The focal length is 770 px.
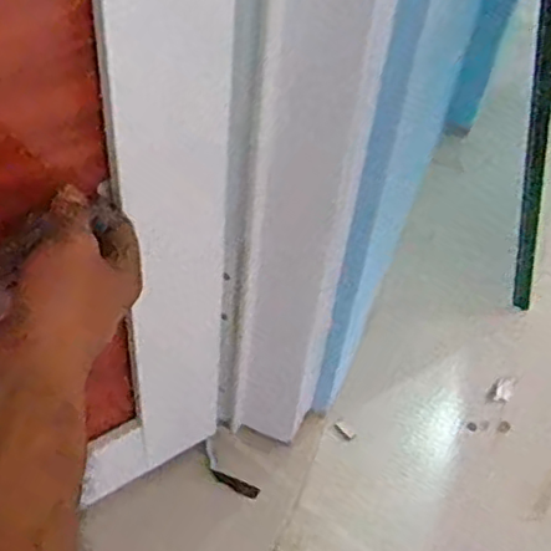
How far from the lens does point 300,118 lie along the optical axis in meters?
0.50

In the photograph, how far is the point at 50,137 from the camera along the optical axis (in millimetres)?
440

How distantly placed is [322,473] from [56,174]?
46.8 centimetres

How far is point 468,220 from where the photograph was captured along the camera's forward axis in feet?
3.64

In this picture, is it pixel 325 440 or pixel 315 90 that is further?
pixel 325 440

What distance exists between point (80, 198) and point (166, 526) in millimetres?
389

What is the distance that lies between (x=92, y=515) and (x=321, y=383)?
26.3 centimetres

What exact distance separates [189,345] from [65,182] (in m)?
0.23

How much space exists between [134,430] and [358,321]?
33.8 centimetres

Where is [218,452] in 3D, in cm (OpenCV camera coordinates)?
(-6.0, 18.3, 78.4)

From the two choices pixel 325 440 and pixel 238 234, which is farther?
pixel 325 440

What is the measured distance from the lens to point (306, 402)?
800 mm

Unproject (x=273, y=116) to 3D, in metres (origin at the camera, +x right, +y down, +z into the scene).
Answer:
(-0.002, -0.102, 0.506)

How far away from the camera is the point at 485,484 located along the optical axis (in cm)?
84.2

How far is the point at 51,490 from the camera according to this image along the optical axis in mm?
371

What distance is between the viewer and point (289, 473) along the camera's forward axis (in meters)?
0.79

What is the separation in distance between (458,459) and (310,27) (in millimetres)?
566

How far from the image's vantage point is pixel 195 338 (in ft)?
2.17

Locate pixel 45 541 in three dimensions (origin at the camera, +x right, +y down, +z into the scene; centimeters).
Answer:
(-11.1, 12.9, 36.2)

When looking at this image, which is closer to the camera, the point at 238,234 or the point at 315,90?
the point at 315,90

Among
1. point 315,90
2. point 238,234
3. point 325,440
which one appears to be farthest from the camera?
point 325,440

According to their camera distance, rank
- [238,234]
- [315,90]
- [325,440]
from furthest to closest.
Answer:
[325,440], [238,234], [315,90]

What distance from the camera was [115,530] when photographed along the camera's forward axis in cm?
71.7
